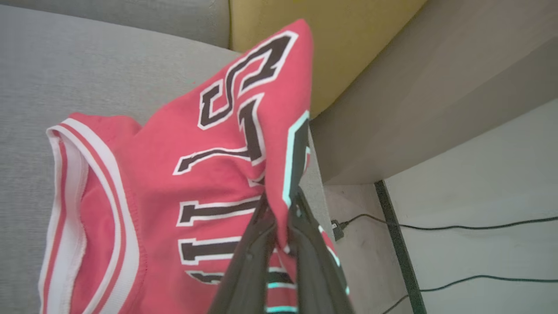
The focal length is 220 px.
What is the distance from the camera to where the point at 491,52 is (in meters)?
0.31

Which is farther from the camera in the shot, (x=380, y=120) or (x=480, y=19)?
(x=380, y=120)

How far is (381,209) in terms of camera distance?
3.283 feet

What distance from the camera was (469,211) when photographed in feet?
2.24

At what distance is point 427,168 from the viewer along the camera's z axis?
786 millimetres

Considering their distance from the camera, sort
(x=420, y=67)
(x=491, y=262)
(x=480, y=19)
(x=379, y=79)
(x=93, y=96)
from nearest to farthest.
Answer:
(x=93, y=96), (x=480, y=19), (x=420, y=67), (x=379, y=79), (x=491, y=262)

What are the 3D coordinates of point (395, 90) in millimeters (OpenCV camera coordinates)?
(247, -181, 454)

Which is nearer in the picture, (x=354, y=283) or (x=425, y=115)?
(x=425, y=115)

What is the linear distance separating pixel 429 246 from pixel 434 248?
0.02 metres

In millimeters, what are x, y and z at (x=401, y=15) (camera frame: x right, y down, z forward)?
(218, -285, 371)

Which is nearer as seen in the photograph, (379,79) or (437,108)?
(437,108)

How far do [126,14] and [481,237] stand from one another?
104.5 centimetres

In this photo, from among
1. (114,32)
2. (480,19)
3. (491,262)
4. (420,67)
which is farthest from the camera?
(491,262)

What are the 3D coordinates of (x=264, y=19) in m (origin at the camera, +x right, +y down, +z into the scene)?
(-0.026, -0.273, 0.373)

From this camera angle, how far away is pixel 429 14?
0.38 m

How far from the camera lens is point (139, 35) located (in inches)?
11.26

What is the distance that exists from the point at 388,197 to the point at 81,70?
1.05 metres

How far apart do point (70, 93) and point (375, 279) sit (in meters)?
0.99

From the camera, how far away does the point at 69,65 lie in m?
0.22

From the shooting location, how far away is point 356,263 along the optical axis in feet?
2.72

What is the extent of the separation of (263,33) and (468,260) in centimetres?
89.4

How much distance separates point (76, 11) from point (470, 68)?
2.071ft

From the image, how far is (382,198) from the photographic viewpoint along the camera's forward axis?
3.288ft
